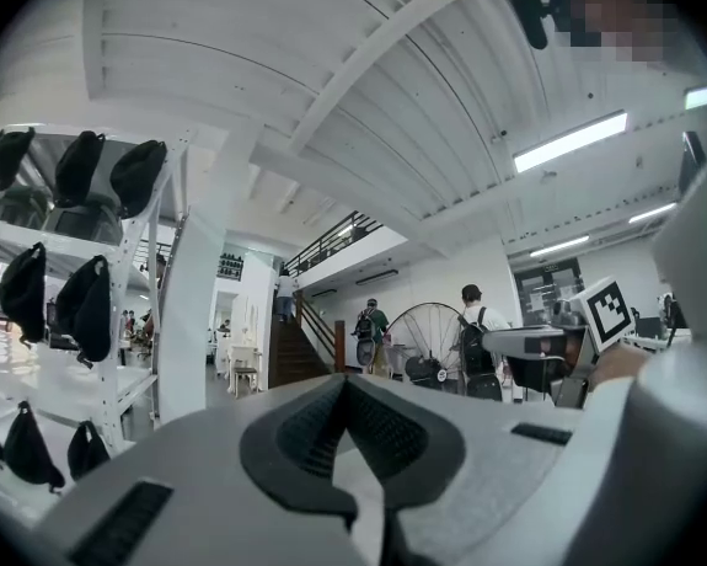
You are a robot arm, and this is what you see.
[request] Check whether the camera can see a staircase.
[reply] Yes.
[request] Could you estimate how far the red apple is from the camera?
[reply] Not in view.
